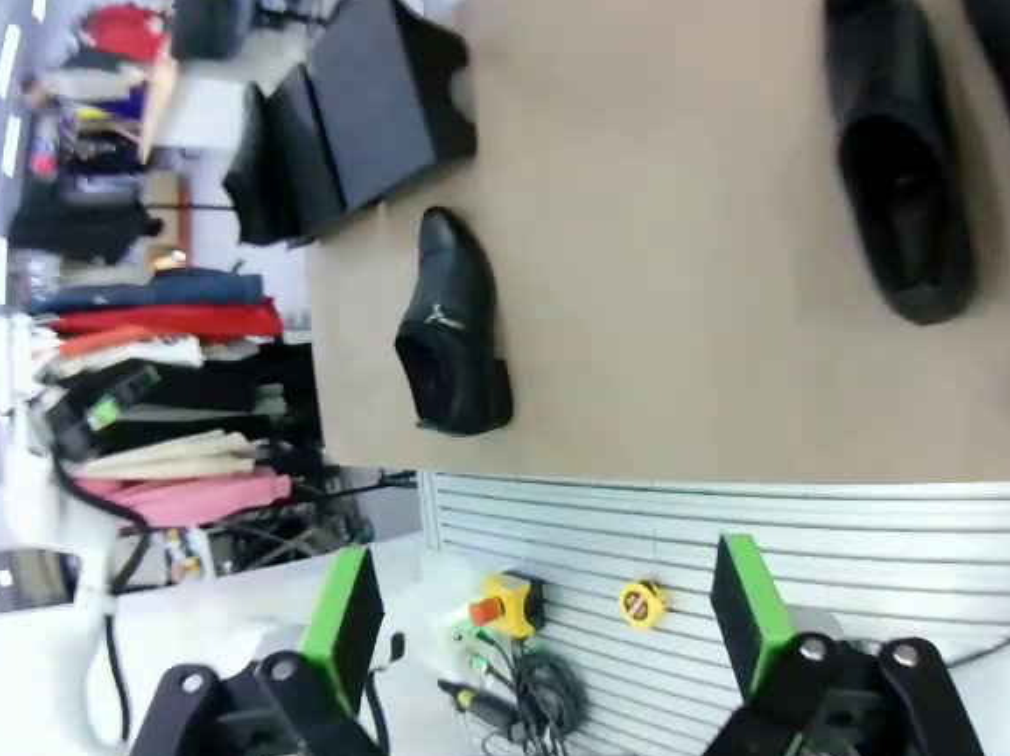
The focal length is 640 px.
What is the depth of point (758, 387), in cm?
47.9
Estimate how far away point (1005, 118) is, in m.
0.314
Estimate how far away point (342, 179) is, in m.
0.811
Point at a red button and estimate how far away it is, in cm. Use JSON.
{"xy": [490, 608], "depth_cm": 86.6}
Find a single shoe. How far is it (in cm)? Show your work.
Position in the image: (452, 319)
Edge pixels: (397, 330), (496, 314)
Size in pixels = √((496 - 397)² + (330 - 314)²) = 100 px
Actual size ≈ 10.8 cm
Distance = focal length · actual size / size in pixels = 640 · 10.8 / 100 = 69.1 cm
